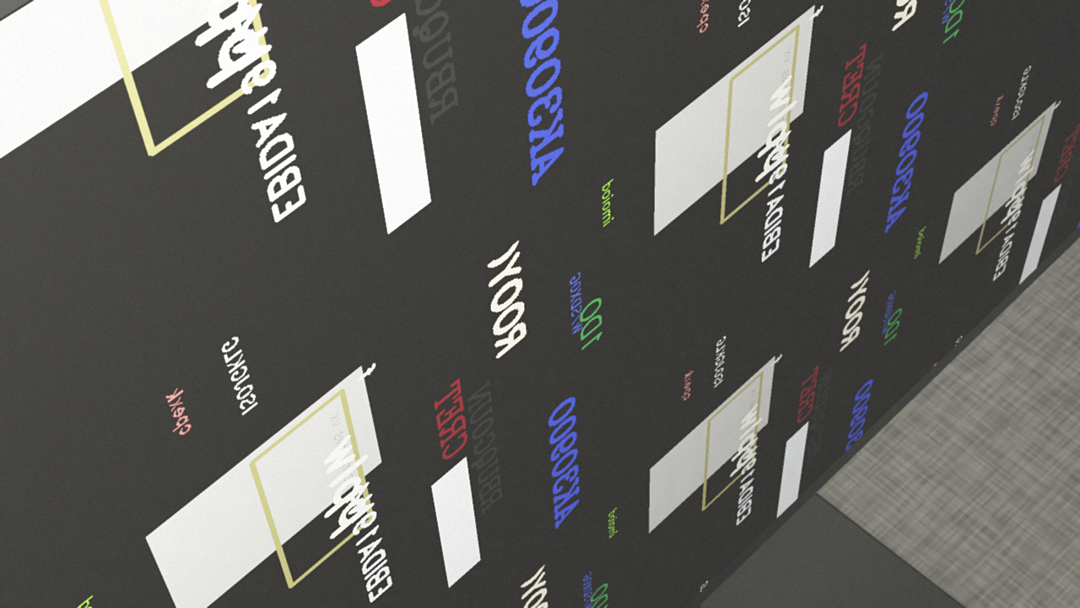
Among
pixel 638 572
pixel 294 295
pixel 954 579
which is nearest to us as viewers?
pixel 294 295

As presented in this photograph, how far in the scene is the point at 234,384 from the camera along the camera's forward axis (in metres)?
0.306

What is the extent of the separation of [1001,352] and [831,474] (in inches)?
6.23

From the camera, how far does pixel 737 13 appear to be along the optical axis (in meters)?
0.363

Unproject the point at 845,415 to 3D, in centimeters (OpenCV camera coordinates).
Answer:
(9.9, 3.6, 57.1)

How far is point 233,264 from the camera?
0.287 metres

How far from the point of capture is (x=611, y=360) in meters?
0.414

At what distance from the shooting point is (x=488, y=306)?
357mm

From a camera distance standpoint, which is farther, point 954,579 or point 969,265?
point 954,579

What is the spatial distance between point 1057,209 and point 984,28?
0.164 m

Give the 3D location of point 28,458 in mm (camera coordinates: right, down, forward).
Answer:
(-80, 24, 276)

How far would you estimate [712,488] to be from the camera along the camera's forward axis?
517mm

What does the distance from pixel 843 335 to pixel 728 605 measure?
0.527 feet

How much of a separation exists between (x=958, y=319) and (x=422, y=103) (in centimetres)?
34.5

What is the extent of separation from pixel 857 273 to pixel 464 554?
0.154 meters

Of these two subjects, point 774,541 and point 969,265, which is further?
point 774,541

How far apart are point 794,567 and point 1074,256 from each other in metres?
0.201

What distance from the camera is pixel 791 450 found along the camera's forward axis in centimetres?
55.1

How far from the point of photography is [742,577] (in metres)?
0.655

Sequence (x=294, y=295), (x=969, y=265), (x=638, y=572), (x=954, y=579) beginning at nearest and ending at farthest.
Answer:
(x=294, y=295) < (x=638, y=572) < (x=969, y=265) < (x=954, y=579)

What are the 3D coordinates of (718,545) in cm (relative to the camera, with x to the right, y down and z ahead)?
(5.6, 7.5, 55.1)

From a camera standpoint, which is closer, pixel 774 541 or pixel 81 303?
pixel 81 303

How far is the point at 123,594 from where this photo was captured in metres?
0.318
